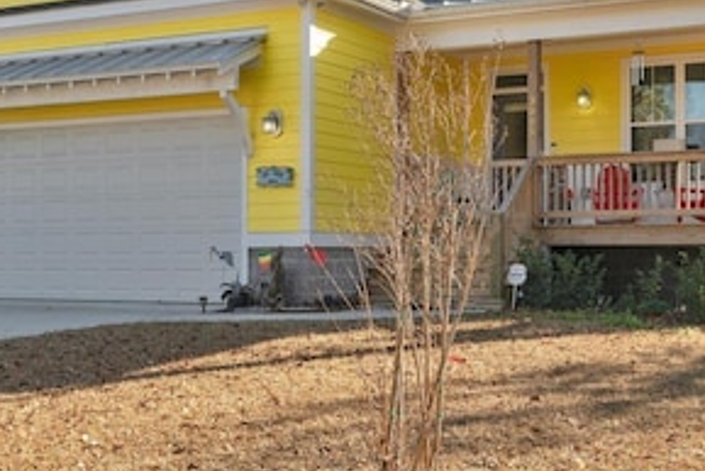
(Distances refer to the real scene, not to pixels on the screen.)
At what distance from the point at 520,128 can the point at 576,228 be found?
346 centimetres

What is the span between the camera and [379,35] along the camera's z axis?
13522 millimetres

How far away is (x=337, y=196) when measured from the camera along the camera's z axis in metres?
12.5

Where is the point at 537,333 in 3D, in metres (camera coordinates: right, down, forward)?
(1.70, 0.89, 9.38)

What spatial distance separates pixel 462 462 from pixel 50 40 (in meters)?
10.6

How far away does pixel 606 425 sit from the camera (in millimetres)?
6057

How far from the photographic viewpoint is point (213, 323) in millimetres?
10536

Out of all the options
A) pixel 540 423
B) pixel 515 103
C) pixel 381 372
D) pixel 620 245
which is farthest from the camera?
pixel 515 103

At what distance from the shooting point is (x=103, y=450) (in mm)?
5834

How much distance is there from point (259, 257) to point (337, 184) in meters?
1.28

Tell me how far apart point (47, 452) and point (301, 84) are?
23.2 feet

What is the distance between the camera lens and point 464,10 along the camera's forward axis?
1278 centimetres

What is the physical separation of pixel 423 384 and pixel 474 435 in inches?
40.7

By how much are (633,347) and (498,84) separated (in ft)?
23.7

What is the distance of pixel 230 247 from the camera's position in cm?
1275

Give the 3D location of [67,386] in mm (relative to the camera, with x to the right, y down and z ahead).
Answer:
(-2032, 1088, 7595)

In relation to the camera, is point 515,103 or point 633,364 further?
point 515,103

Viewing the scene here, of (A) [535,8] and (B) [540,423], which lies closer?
(B) [540,423]

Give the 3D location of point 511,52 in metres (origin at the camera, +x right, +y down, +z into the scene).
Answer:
(2.18, -2.50, 14.14)

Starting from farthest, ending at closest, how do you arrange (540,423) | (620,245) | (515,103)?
(515,103) → (620,245) → (540,423)

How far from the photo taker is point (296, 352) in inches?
341

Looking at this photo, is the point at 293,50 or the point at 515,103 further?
the point at 515,103

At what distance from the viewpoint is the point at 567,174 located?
39.7ft
